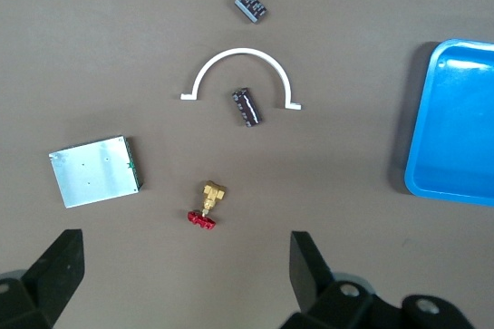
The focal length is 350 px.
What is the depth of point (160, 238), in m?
0.637
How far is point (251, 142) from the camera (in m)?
0.610
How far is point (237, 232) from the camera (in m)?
0.633
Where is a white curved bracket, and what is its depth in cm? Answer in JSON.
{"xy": [295, 106], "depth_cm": 57.6}
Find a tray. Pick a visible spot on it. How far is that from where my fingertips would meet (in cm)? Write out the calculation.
Where the fingertips would meet: at (186, 250), depth ≈ 16.4 cm
Tray: at (452, 153), depth ≈ 60.4 cm
Ahead = object depth − fingertip depth = 60.4 − 16.4 = 44.0 cm
Right of the fingertips ≈ 43.4 cm
Down from the fingertips ≈ 0.1 cm
Straight-line distance = √(ahead² + right² + down²) = √(44.0² + 43.4² + 0.1²) = 61.8 cm
